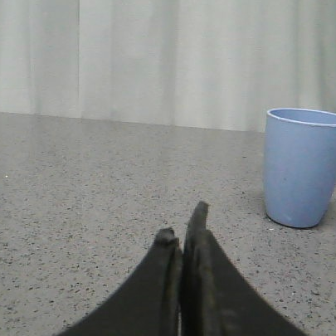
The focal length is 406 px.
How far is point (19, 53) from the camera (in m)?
0.749
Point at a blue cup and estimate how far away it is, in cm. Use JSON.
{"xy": [306, 167], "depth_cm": 36.4}
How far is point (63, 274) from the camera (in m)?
0.294
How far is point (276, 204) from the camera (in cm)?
39.3
